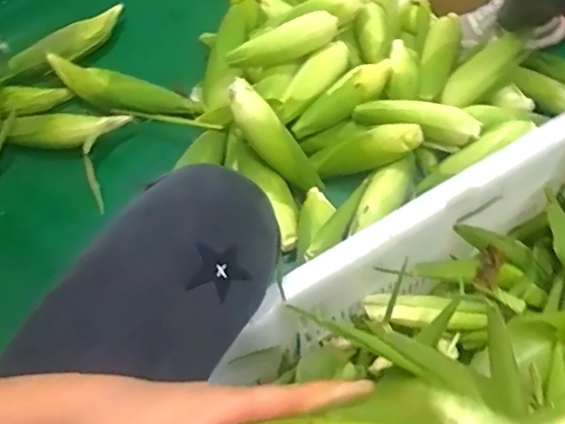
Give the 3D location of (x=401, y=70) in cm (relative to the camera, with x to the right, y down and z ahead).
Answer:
(23.3, -27.5, 101.8)

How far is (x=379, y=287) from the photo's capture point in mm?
597

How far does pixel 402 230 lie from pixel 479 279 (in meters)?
0.130

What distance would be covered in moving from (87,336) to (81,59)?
0.944 meters

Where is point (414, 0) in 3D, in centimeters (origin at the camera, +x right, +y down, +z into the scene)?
(28.6, -45.9, 111.1)

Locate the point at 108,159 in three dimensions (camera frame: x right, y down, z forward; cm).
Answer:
(-32.6, -10.7, 110.9)

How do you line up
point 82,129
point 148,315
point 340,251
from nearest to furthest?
point 148,315 < point 340,251 < point 82,129

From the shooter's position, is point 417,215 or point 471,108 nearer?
point 417,215

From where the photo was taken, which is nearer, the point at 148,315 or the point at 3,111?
the point at 148,315

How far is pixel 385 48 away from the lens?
1.031 metres

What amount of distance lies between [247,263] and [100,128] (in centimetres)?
71.5

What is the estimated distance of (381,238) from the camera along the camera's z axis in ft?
1.778

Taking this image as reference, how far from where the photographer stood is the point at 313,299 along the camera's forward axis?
0.548 m

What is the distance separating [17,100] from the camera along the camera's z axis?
3.695 feet

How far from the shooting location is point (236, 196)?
0.474 metres

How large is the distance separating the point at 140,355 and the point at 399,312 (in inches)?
10.82

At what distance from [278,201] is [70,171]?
405 mm

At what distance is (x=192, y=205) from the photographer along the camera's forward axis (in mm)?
462

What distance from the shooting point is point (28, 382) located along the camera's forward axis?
1.154ft

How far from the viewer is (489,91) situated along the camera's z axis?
954mm

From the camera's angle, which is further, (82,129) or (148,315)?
(82,129)

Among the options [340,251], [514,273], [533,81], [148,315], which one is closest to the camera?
[148,315]

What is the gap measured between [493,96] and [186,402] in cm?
83.7
